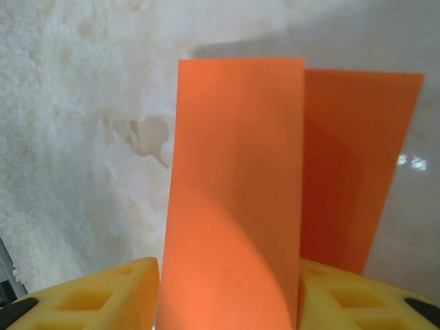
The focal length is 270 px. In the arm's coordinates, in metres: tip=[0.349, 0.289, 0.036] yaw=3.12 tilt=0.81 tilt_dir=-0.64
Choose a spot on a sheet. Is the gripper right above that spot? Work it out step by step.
Sheet: pixel (234, 193)
Going straight down, the gripper lands at: (222, 270)
Gap right in the picture ≈ 0.011 m
Gap up in the picture ≈ 0.028 m
Picture right, in the arm's axes = (cos(yaw), sin(yaw)) = (cos(3.12), sin(3.12)) = (-1.000, 0.022)
Picture up, in the arm's axes = (-sin(yaw), cos(yaw)) = (-0.022, -1.000)
Move = gap right × picture right + gap up × picture up = 0.011 × (-1.000, 0.022) + 0.028 × (-0.022, -1.000) = (-0.012, -0.028) m
Goal = tip + move = (0.349, 0.289) + (-0.012, -0.028) = (0.337, 0.261) m
Length of the move = √((-0.012)² + (-0.028)²) = 0.030 m
Lined up (within 0.02 m)? 0.030 ≥ 0.02, so no
